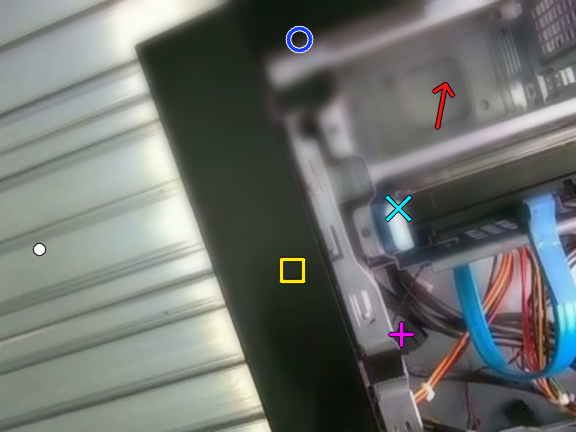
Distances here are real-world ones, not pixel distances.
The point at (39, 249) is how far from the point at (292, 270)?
~0.255 meters

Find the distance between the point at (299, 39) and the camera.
~0.173 meters

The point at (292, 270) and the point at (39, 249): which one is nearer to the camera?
The point at (292, 270)

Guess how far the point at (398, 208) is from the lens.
~0.186 meters

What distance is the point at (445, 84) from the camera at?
~0.334 meters

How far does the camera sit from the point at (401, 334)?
~0.287 meters

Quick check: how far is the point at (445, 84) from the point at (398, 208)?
~0.174 meters

